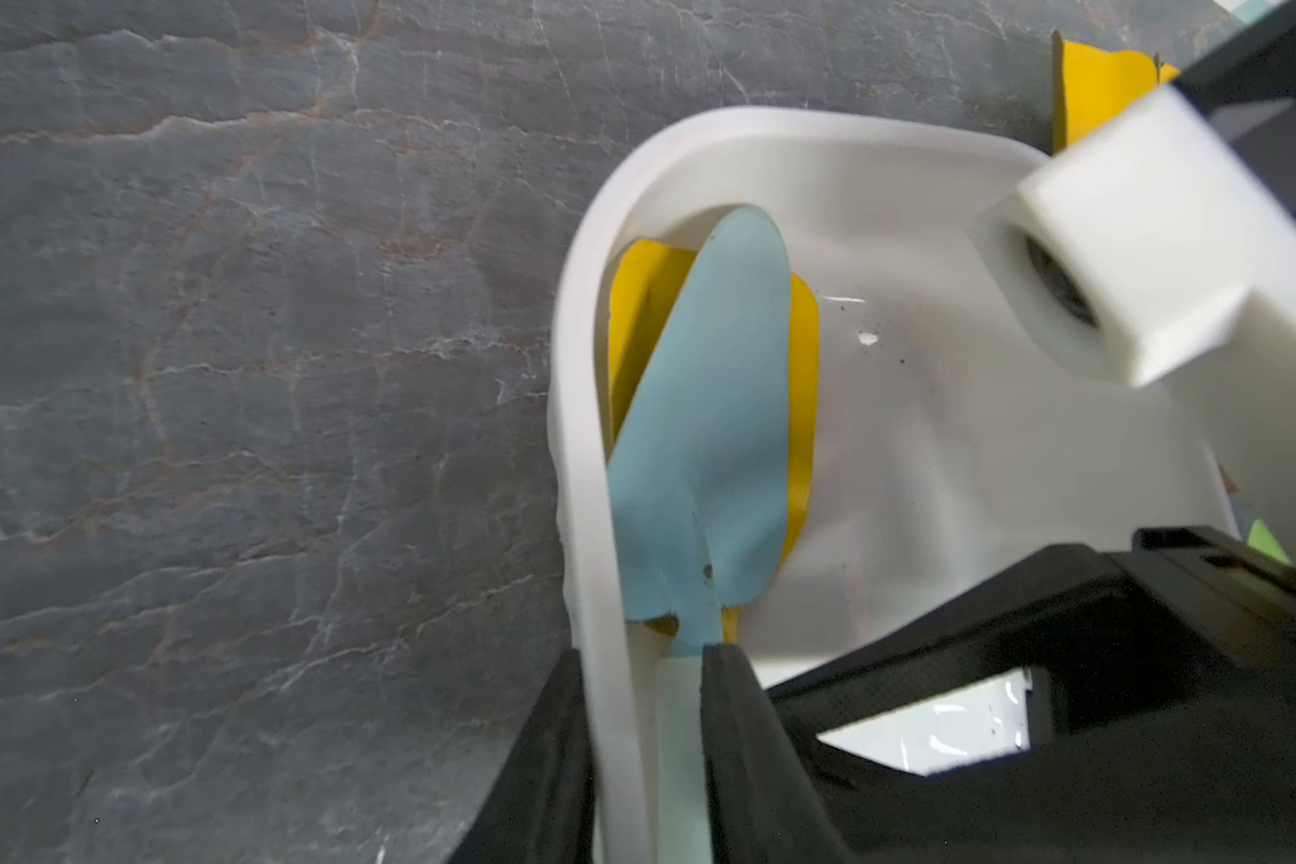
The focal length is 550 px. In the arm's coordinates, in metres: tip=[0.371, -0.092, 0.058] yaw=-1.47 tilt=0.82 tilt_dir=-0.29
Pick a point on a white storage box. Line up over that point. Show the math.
White storage box: pixel (963, 432)
Spot straight below the gripper: (564, 641)
Error right in the image: about 0.137 m
Error up in the image: about 0.055 m
Image right, in the arm's axes = (cos(yaw), sin(yaw)) = (cos(-1.47), sin(-1.47)) = (0.101, -0.995)
Image up, in the arm's axes = (-sin(yaw), cos(yaw)) = (0.995, 0.101)
Move = error right * image right + error up * image up = 0.137 * (0.101, -0.995) + 0.055 * (0.995, 0.101) = (0.069, -0.131) m
Goal = tip + move = (0.371, -0.092) + (0.069, -0.131) = (0.440, -0.223) m
Distance to move = sqrt(0.069^2 + (-0.131)^2) = 0.148 m
Lined up before the move (within 0.02 m)? 0.148 >= 0.02, so no
